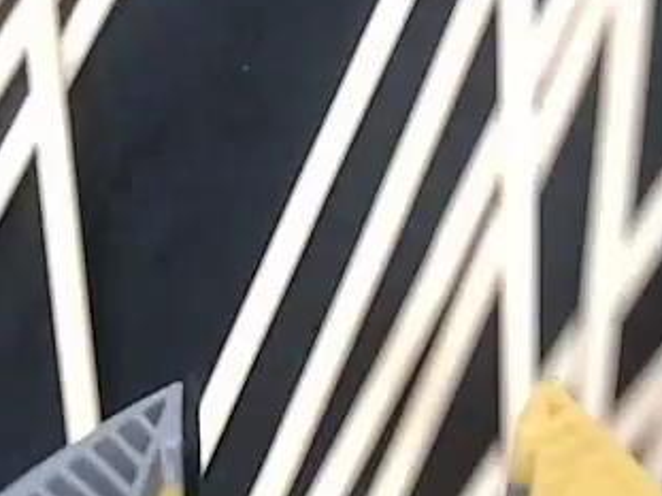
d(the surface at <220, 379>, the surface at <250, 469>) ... 18 mm
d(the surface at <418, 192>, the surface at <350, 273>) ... 20 mm
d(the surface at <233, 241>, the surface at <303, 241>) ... 13 mm
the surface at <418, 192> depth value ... 186 mm
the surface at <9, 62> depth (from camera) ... 174 mm
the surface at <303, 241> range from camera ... 183 mm
